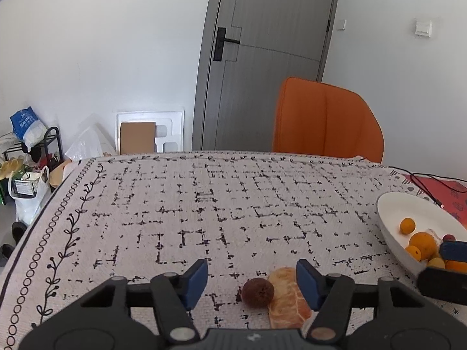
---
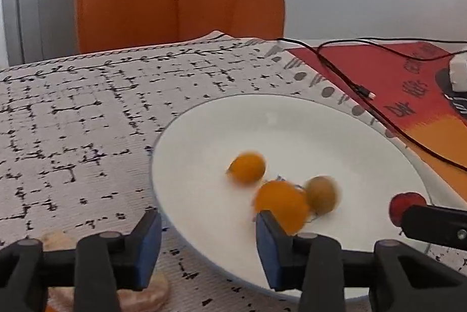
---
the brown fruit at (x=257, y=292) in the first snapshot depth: 177 millimetres
